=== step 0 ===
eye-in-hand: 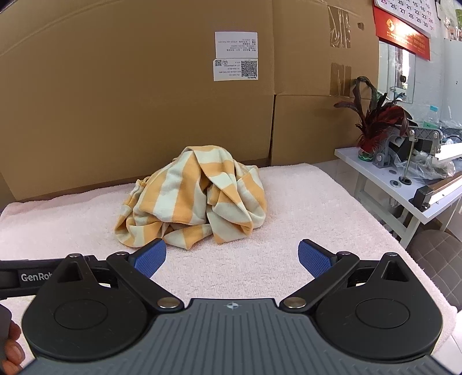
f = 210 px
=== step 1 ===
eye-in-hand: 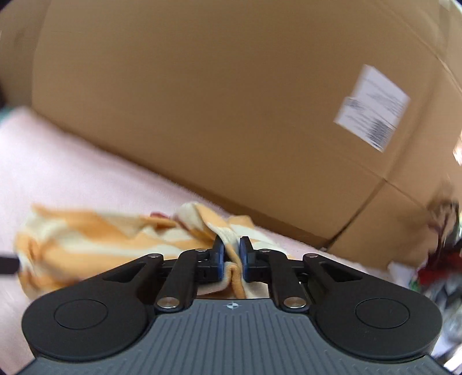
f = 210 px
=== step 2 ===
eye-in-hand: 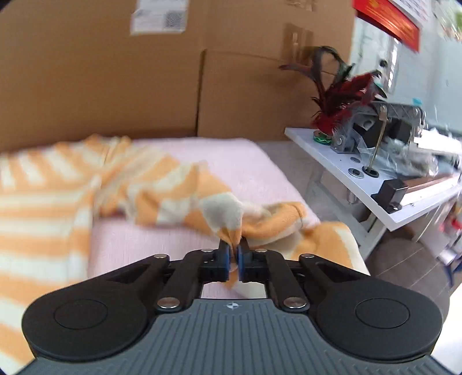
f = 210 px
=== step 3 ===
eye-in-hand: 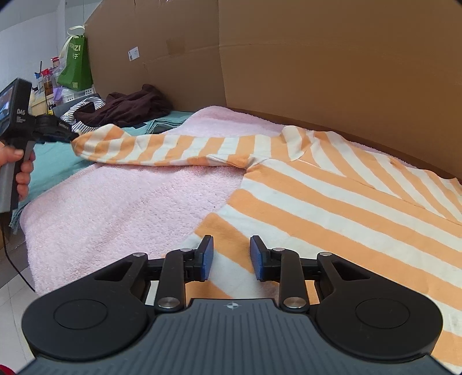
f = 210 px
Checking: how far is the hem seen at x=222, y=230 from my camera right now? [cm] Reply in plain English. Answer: Seen from the camera, the hem seen at x=222, y=230 lies at a depth of 18.3 centimeters.
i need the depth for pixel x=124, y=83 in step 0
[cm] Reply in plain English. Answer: Seen from the camera, pixel x=124, y=83 in step 0 lies at a depth of 29.5 centimeters.
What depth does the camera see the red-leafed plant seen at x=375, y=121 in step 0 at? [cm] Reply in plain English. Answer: Looking through the camera, the red-leafed plant seen at x=375, y=121 in step 0 is about 36.6 centimeters away.
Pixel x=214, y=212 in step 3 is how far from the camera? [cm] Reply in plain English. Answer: Pixel x=214, y=212 in step 3 appears at a camera distance of 20.2 centimeters.
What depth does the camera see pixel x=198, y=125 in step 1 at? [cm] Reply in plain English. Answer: The camera is separated from pixel x=198, y=125 in step 1 by 27.8 centimeters.
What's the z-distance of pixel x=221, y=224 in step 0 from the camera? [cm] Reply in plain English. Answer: The distance between the lens and pixel x=221, y=224 in step 0 is 27.0 centimeters.
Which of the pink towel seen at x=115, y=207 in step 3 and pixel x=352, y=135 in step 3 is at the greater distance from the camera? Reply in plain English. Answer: Between the pink towel seen at x=115, y=207 in step 3 and pixel x=352, y=135 in step 3, the one lying at greater depth is pixel x=352, y=135 in step 3.
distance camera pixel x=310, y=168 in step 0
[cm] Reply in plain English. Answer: From where the picture was taken, pixel x=310, y=168 in step 0 is about 42.7 centimeters away.
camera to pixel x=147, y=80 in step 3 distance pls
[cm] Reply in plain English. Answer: Pixel x=147, y=80 in step 3 sits 62.3 centimeters from the camera.
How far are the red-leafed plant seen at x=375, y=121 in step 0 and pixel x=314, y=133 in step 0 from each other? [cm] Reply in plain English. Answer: The distance separating the red-leafed plant seen at x=375, y=121 in step 0 and pixel x=314, y=133 in step 0 is roughly 14.4 centimeters.
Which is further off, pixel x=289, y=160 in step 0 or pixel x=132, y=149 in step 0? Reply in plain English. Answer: Comparing pixel x=132, y=149 in step 0 and pixel x=289, y=160 in step 0, the more distant object is pixel x=289, y=160 in step 0.
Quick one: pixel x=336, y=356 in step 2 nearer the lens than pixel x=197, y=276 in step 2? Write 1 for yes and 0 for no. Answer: 1
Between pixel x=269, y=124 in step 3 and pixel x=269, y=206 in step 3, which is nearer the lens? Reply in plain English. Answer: Comparing pixel x=269, y=206 in step 3 with pixel x=269, y=124 in step 3, the nearer to the camera is pixel x=269, y=206 in step 3.
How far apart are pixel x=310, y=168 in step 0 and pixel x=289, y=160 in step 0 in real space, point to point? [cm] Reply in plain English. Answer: The distance of pixel x=310, y=168 in step 0 from pixel x=289, y=160 in step 0 is about 5.6 centimeters.
